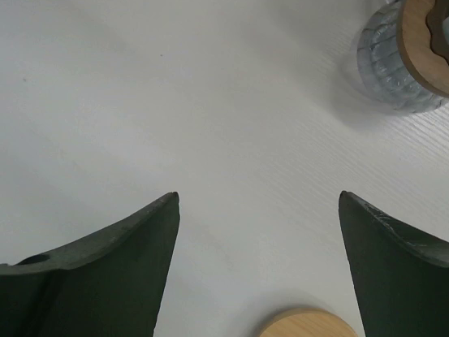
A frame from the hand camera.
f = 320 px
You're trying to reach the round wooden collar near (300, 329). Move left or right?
right
